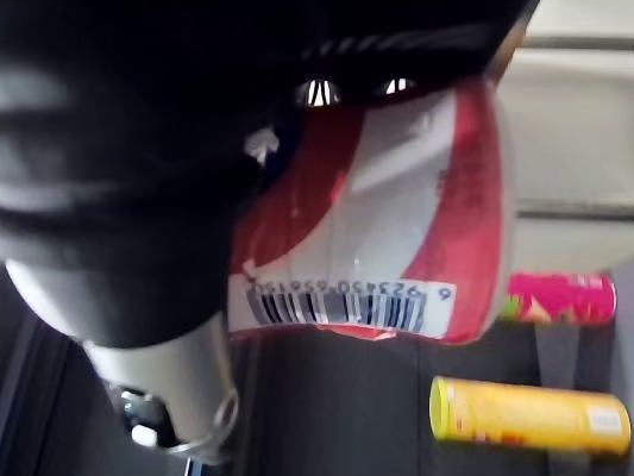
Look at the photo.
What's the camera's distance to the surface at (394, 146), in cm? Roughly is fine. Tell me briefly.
The surface at (394, 146) sits about 8 cm away.
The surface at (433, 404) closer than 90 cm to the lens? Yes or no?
yes
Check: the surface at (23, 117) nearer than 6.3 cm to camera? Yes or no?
yes
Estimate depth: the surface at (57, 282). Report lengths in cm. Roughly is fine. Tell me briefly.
Maybe 6 cm.
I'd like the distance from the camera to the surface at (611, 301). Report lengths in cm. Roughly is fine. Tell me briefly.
About 45 cm.
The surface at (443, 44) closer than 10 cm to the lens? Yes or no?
yes
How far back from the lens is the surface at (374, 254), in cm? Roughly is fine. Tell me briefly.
8 cm from the camera.
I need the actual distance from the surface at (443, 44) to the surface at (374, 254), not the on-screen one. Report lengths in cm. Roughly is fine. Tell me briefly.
I'd say 4 cm.
